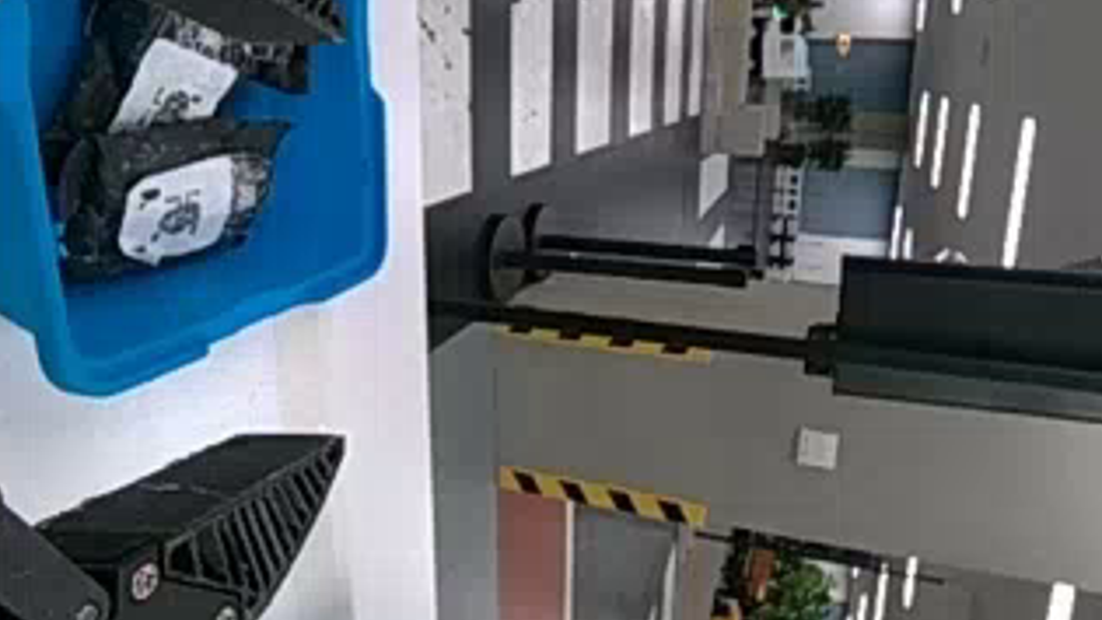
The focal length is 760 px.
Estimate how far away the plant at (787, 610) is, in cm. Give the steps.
Real span ≈ 78.3 cm
Endpoints: (764, 605), (821, 619)
Span in pixels = √((821 - 764)² + (619 - 605)²) = 59 px
Depth = focal length · real span / span in pixels = 760 · 78.3 / 59 = 1008.6 cm
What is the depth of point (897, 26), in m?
11.00
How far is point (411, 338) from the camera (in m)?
0.70
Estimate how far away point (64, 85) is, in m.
0.36
